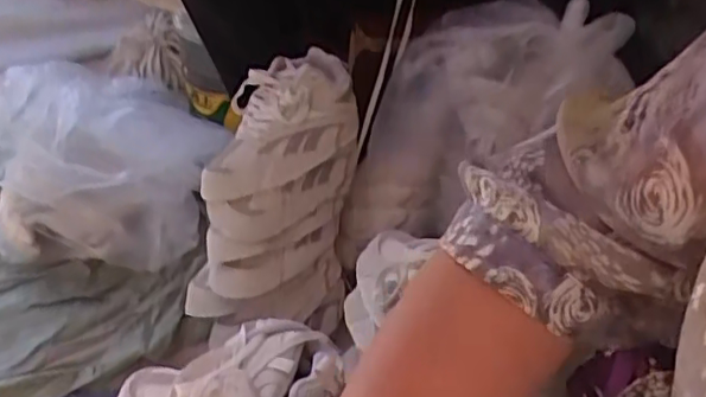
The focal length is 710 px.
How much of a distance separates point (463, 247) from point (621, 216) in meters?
0.066

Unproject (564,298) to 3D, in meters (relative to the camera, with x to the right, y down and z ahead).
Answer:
(0.088, 0.042, 0.298)

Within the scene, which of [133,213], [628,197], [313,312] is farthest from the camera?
[133,213]

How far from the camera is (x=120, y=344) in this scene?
91.5 cm

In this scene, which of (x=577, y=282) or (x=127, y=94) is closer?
(x=577, y=282)

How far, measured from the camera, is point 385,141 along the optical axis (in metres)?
1.227

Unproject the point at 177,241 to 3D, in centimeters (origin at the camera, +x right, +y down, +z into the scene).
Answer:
(-26.4, 6.4, 106.1)

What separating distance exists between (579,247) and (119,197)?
83.8 cm

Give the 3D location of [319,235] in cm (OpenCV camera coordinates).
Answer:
(-4.2, 4.7, 90.1)

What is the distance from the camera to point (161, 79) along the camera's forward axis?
4.354ft

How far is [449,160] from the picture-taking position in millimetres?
1071

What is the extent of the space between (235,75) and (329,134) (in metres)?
0.374

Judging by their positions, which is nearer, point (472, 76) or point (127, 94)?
point (472, 76)

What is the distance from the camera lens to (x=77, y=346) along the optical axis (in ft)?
3.011

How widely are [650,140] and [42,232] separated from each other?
0.921 meters

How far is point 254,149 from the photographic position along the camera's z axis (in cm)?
84.4

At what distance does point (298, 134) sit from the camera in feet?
2.784

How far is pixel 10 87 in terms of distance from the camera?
1.064 m

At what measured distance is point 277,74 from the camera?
35.92 inches

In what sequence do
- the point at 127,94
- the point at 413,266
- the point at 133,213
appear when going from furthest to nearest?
1. the point at 127,94
2. the point at 133,213
3. the point at 413,266

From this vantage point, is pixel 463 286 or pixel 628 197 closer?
pixel 628 197

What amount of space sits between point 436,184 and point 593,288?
725 mm

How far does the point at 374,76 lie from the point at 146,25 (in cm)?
50.7
